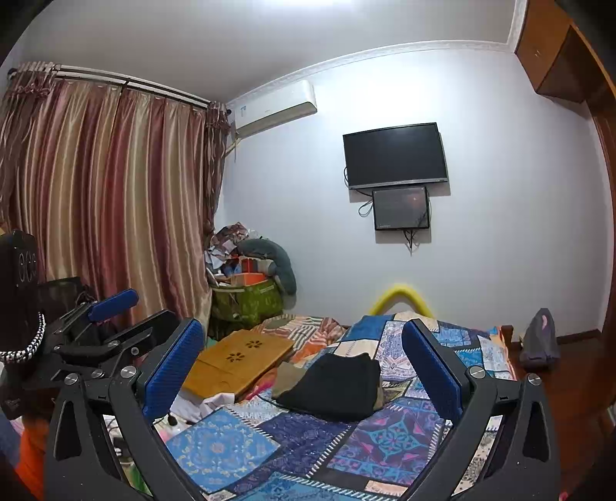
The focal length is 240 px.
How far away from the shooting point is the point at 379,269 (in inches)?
67.17

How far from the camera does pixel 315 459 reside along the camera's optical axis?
1.049ft

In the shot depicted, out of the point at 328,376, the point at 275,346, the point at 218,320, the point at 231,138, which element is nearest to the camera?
the point at 328,376

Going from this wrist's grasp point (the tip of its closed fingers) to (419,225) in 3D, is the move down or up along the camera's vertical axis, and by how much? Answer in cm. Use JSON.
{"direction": "up", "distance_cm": 24.4}

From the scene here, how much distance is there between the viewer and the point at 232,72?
1651mm

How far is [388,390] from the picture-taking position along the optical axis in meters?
0.52

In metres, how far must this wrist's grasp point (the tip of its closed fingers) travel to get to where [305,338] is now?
1.09

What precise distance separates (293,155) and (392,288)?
1.36 meters

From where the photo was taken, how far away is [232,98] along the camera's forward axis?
212.5 centimetres

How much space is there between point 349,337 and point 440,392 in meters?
0.89

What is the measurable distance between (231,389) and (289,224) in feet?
5.03

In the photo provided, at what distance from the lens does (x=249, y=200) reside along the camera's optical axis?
87.19 inches

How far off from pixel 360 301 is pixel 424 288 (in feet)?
1.66

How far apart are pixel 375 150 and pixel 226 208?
156.2 cm

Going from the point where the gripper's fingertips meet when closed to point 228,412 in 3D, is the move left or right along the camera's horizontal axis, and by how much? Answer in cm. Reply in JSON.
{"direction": "left", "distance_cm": 17.1}

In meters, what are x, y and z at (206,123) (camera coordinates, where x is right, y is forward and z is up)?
(-0.964, 2.058, 1.363)

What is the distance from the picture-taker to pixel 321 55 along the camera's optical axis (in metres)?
1.57

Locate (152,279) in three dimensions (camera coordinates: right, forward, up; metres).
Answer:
(-1.067, 1.478, -0.170)

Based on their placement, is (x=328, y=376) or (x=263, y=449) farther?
(x=328, y=376)

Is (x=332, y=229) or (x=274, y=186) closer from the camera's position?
(x=332, y=229)

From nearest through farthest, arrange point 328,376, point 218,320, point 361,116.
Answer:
1. point 328,376
2. point 361,116
3. point 218,320

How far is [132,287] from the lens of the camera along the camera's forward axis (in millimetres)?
1332

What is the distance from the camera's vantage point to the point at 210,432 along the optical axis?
1.262ft

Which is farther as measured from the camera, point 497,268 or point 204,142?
point 204,142

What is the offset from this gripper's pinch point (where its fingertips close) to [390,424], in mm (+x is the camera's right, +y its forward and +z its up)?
(192, 261, -323)

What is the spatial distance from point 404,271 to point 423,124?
109.5 cm

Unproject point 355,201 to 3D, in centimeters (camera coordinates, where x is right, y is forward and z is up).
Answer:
(42.1, 174.2, 41.3)
